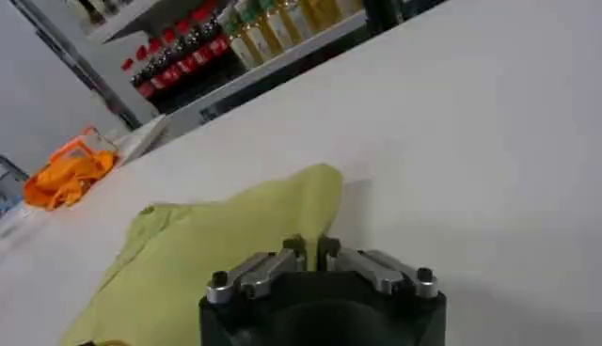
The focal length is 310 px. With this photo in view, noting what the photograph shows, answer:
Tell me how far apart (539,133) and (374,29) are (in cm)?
79.0

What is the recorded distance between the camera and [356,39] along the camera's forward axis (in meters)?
1.15

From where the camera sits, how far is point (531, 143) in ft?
0.66

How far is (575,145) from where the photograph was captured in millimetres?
186

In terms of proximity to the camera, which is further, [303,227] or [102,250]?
[102,250]

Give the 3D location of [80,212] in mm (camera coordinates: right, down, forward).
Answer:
(-447, 67, 614)

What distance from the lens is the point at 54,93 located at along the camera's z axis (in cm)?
185.0

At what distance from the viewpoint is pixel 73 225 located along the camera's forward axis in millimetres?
577

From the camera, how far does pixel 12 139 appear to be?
1865mm

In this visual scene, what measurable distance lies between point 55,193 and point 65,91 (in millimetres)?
1461

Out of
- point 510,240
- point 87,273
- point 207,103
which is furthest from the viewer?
point 207,103

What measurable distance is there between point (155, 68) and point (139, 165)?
0.63 m

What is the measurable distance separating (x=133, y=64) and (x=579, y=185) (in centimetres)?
131.6

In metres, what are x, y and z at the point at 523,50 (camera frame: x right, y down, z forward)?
(0.199, -0.117, 0.280)

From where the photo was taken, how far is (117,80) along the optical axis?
1.83 m

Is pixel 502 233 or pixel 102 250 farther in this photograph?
pixel 102 250

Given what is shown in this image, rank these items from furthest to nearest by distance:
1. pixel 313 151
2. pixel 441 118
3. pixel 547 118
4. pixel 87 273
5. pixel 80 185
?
pixel 80 185
pixel 87 273
pixel 313 151
pixel 441 118
pixel 547 118

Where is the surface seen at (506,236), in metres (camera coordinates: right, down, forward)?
(0.109, 0.031, 0.167)

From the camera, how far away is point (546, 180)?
0.18 m

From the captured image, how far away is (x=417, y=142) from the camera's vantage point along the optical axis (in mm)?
261

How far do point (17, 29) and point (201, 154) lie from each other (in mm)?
1972

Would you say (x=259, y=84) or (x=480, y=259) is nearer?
(x=480, y=259)

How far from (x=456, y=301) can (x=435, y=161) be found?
11.1 cm
